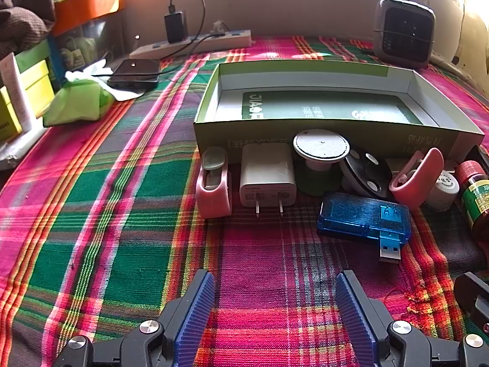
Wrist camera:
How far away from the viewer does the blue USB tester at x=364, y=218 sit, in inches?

The depth is 5.4 in.

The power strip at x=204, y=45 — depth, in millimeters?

It's about 427 mm away.

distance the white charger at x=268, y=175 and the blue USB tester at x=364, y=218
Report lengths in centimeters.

Just about 6.0 cm.

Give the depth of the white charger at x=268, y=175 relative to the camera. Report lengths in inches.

Somewhere near 5.9 in.

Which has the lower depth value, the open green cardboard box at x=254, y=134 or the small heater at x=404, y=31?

The closer one is the open green cardboard box.

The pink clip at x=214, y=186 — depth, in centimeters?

Roughly 14.6 cm.

